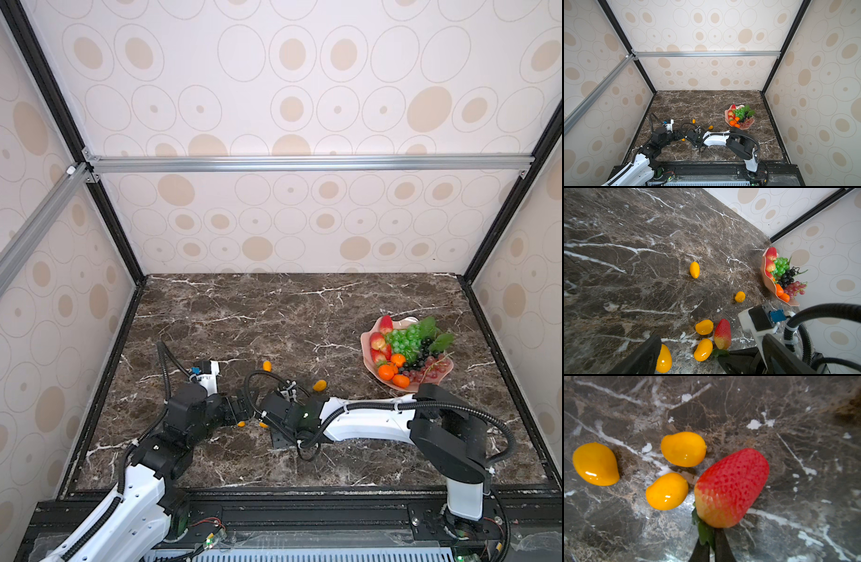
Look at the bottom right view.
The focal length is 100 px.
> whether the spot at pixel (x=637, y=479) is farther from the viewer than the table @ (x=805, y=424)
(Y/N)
Y
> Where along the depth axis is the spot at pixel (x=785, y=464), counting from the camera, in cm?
about 8.6 centimeters
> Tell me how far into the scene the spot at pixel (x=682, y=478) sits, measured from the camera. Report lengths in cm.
about 8.6 centimeters
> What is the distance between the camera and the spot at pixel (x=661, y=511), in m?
about 0.106 meters
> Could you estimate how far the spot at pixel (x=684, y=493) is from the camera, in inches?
about 3.3 inches
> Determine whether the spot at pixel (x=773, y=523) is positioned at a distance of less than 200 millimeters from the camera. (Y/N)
Y
